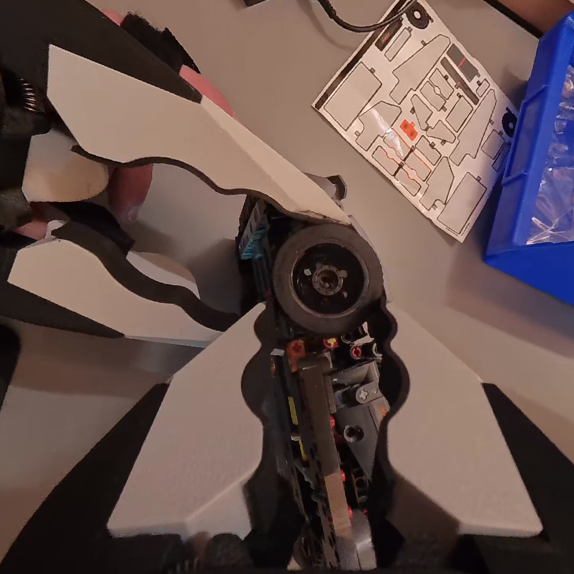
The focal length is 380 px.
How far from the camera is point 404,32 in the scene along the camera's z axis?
13.15 inches

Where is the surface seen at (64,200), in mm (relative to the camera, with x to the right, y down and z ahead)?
(-80, -30, 157)

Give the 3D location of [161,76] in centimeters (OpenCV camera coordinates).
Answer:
(-3.5, -6.0, 12.7)

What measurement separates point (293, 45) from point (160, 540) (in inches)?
13.10

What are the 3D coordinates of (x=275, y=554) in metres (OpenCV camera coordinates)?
(-0.006, 0.169, 0.217)

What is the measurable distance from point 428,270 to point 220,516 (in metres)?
0.285

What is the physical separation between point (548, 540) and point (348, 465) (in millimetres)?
119

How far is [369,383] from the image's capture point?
0.157 meters

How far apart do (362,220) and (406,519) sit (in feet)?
0.848

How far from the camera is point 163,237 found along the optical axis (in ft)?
0.873

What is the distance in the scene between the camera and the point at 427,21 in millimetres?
342

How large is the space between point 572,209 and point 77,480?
0.423m

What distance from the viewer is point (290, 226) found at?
16.3cm

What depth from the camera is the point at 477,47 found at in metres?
0.354

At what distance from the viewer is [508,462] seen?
6.5 cm

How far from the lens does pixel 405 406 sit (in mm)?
80

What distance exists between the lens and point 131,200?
19.7 cm
